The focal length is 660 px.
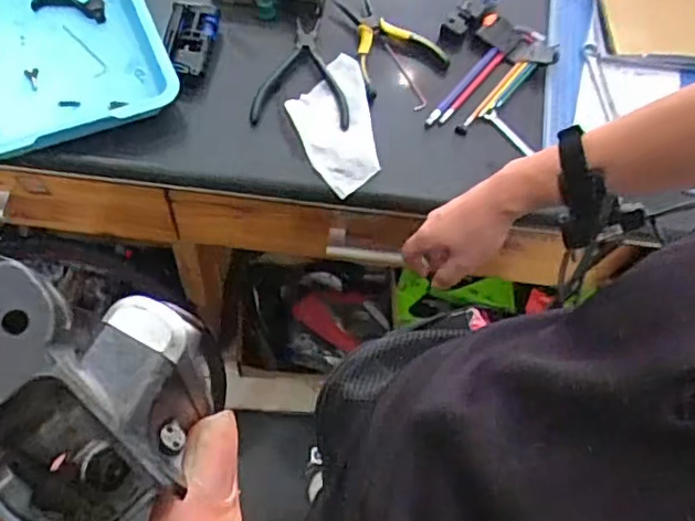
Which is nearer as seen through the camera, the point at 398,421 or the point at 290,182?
the point at 398,421

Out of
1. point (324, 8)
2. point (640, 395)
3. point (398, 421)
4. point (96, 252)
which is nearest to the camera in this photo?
point (640, 395)

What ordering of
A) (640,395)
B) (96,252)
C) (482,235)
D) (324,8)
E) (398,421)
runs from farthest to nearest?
(96,252) > (324,8) > (482,235) > (398,421) > (640,395)

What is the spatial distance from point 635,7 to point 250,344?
818 mm

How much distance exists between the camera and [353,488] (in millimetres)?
421

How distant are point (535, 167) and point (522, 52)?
29.5 centimetres

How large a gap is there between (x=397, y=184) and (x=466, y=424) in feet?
1.361

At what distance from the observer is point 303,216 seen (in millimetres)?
809

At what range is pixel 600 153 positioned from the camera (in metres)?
0.550

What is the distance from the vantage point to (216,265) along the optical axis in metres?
1.221

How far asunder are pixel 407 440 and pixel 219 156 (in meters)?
0.428

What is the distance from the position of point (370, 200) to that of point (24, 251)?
656 millimetres

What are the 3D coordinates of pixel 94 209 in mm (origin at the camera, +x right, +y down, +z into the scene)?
(-320, -65, 814)

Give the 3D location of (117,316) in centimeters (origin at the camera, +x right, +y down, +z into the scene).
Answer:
(-3.8, 0.9, 10.9)

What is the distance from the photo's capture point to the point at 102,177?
0.698 metres

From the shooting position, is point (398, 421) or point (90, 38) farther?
point (90, 38)

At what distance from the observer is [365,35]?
2.569 ft

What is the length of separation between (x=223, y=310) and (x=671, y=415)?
1.107 meters

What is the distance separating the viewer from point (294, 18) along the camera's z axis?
30.45 inches

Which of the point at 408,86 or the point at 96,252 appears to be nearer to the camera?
the point at 408,86

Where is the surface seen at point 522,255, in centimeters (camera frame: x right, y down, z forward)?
(22.1, -0.7, 84.5)

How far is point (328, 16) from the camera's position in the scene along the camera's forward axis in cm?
79.8

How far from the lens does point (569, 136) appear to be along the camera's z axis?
58.3 cm
